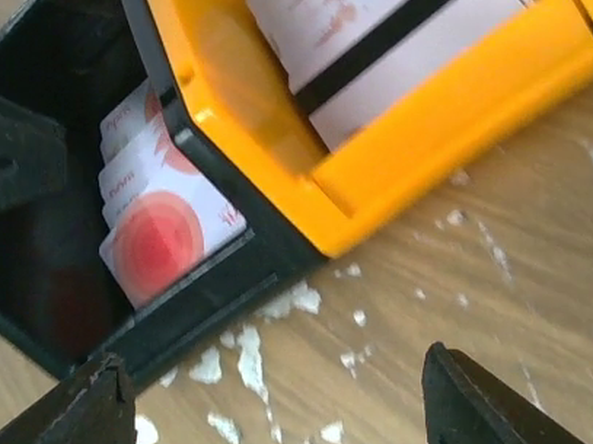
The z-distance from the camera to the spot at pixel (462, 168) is 8.1 in.
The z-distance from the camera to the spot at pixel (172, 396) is 10.1 in.
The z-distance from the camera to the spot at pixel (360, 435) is 8.1 in.
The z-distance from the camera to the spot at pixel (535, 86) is 6.5 in.
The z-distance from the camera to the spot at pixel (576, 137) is 7.4 in.
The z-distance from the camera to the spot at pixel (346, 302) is 8.7 in.
